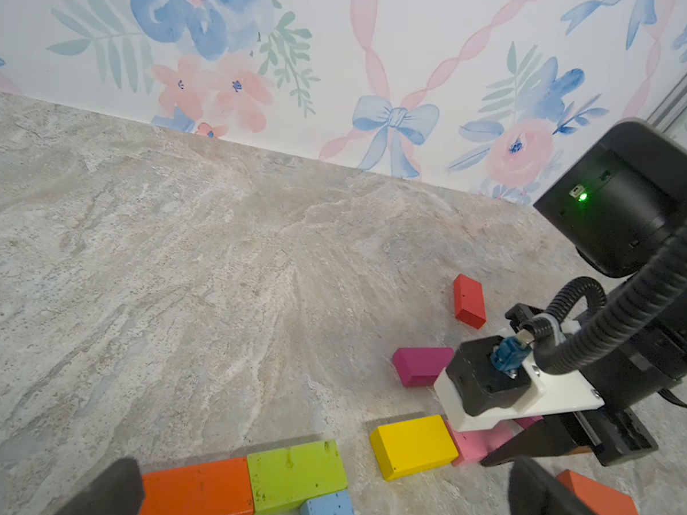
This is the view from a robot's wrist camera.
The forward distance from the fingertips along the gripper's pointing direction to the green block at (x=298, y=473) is 8.6cm.
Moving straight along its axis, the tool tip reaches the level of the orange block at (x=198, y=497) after 6.4cm.
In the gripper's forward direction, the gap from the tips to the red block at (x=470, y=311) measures 26.7cm.
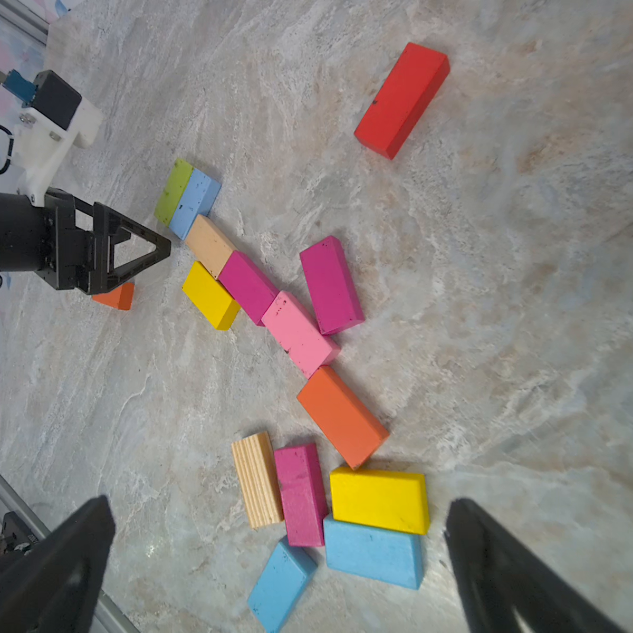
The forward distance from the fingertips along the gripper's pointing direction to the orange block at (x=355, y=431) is 11.2cm.
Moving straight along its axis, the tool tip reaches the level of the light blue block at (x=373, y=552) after 7.2cm.
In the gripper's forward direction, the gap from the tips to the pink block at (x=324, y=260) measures 18.3cm.
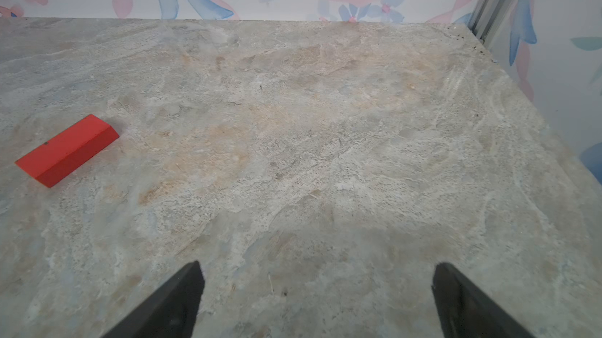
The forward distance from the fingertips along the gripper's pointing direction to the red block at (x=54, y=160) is 10.3cm.
